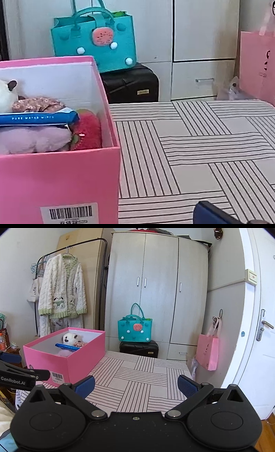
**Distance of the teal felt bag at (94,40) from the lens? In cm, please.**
104.3 cm

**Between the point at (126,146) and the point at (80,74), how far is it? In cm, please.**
14.0 cm

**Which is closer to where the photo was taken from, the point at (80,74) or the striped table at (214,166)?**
the striped table at (214,166)

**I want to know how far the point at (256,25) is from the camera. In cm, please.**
126.1 cm

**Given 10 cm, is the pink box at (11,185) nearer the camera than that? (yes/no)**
no

